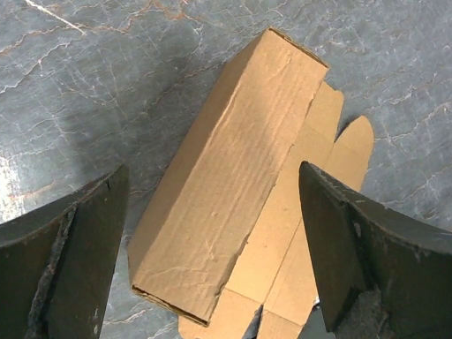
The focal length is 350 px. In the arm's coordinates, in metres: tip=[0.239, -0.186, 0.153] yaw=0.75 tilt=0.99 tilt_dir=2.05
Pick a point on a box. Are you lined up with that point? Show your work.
Box: at (201, 214)
Spot straight below the gripper: (147, 163)
Error right in the image ≈ 0.014 m
Error up in the image ≈ -0.027 m
Image right, in the arm's axes = (cos(yaw), sin(yaw)) = (cos(0.75), sin(0.75)) = (0.732, 0.682)
Image up, in the arm's axes = (-sin(yaw), cos(yaw)) = (-0.682, 0.732)
Move = error right * image right + error up * image up = 0.014 * (0.732, 0.682) + (-0.027) * (-0.682, 0.732) = (0.029, -0.010) m
New position = tip + move = (0.239, -0.186) + (0.029, -0.010) = (0.268, -0.196) m
Distance to move = sqrt(0.029^2 + (-0.010)^2) = 0.031 m
Lined up (within 0.02 m)? 0.031 >= 0.02, so no
